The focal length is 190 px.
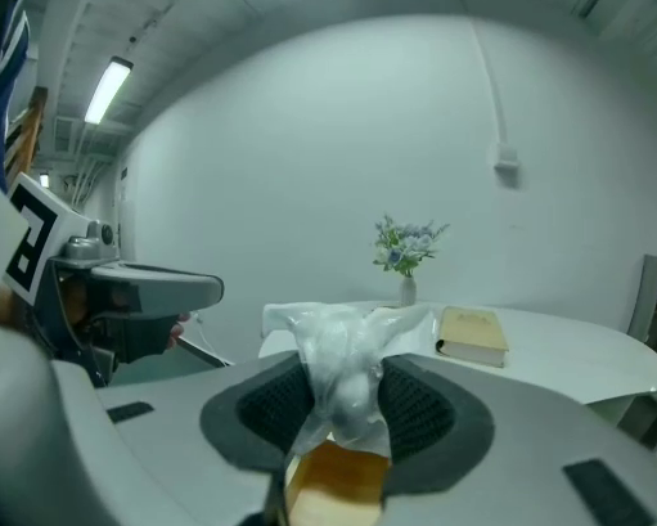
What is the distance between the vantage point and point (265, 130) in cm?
86.5

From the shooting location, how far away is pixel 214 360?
4.279ft

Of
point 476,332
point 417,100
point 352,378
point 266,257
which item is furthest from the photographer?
point 266,257

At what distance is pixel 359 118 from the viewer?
69.0 centimetres

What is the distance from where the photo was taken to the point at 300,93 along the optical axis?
766 millimetres

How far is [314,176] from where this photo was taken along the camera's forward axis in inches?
31.63

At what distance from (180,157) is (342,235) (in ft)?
4.603

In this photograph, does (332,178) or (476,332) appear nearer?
(476,332)

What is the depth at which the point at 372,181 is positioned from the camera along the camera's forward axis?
28.22 inches

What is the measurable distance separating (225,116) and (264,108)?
1.058 feet

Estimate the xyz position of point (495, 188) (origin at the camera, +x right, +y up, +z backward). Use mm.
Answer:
(612, 277, -542)

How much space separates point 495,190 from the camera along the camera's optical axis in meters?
0.543

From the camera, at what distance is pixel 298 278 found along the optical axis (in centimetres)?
90.4

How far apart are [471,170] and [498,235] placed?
0.876ft

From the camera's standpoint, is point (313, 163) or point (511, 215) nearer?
point (511, 215)

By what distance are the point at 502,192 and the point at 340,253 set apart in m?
0.689

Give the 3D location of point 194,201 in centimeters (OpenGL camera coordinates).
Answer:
(-89.1, 40.0, -113.8)

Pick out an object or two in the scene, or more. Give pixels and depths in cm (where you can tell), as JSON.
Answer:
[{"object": "vase", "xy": [408, 292], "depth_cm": 59.1}, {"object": "drawer", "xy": [336, 503]}, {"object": "book", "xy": [473, 337], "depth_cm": 35.5}]
